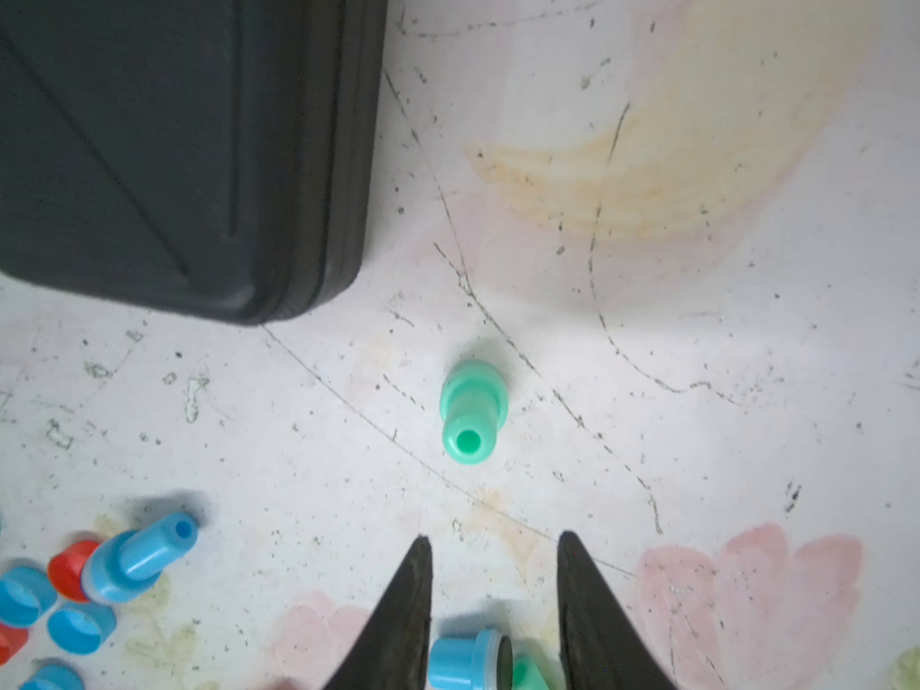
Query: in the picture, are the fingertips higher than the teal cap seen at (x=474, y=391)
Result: No
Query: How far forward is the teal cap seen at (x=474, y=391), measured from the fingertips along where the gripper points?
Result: 0.051 metres
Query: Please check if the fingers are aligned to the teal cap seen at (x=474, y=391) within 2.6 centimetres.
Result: Yes
